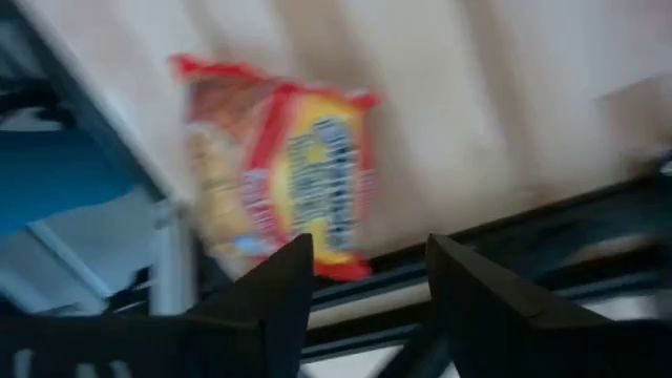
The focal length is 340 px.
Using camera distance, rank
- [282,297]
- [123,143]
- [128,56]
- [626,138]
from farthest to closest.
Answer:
[123,143] → [128,56] → [626,138] → [282,297]

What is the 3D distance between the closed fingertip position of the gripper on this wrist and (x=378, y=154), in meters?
0.12

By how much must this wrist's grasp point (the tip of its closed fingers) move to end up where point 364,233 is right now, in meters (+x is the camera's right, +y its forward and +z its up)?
(0.008, 0.145, -0.012)

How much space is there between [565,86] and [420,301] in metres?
0.17

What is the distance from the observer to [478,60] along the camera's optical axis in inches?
7.33

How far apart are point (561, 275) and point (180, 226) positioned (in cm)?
27.8

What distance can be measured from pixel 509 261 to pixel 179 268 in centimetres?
24.0

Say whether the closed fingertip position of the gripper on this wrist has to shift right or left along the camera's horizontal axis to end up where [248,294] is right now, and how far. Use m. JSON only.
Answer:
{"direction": "left", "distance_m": 0.028}

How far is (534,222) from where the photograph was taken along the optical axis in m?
0.21

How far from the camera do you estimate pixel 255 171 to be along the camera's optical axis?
20.0 cm

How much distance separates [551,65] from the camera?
0.18 meters

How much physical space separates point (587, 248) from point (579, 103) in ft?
0.29

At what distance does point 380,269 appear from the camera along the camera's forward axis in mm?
248

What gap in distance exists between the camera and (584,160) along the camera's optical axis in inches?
7.97

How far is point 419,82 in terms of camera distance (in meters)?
0.20

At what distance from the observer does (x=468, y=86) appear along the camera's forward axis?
19.3 centimetres

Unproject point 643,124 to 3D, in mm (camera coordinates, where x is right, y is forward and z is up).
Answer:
(169, 188, 37)

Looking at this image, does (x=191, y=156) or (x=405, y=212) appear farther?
(x=405, y=212)

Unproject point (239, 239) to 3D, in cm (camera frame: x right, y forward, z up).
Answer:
(-6.6, 22.7, -3.2)

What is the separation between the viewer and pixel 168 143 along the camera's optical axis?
0.24 metres

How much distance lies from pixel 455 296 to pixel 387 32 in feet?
0.50

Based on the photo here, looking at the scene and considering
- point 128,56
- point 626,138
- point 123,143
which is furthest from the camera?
point 123,143

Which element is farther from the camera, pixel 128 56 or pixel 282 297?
pixel 128 56

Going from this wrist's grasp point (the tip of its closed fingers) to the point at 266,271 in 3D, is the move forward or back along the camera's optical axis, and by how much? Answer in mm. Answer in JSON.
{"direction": "back", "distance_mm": 31}

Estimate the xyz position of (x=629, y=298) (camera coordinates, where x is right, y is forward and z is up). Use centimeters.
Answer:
(18.3, 21.3, -6.7)
